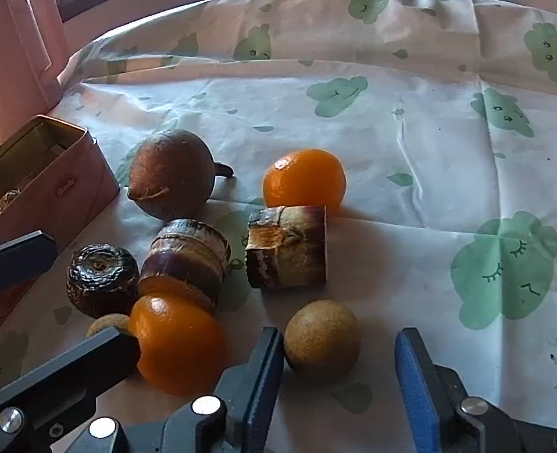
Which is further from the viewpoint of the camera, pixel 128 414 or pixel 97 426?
pixel 128 414

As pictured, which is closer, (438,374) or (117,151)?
(438,374)

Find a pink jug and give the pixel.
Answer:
(10, 48)

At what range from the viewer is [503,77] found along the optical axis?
23.9 centimetres

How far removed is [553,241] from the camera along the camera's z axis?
128 millimetres

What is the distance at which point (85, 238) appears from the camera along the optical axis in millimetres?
199

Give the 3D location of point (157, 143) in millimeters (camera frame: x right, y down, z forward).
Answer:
(-61, -41, 167)

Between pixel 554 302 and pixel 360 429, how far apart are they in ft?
0.310

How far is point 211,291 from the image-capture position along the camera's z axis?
0.129 meters

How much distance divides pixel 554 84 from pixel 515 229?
195 millimetres

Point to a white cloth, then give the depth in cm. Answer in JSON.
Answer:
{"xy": [448, 147], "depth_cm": 18.8}

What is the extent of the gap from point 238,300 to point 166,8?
4.675ft

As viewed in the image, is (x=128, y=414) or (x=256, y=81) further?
(x=256, y=81)

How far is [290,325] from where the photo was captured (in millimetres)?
116

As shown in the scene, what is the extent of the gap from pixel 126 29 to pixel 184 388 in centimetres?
47.9

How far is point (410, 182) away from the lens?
0.175 metres

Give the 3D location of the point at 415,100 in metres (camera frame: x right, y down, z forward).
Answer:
(0.096, -0.092, 0.232)

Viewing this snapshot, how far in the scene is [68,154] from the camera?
7.24 inches

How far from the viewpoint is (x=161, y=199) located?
164 mm
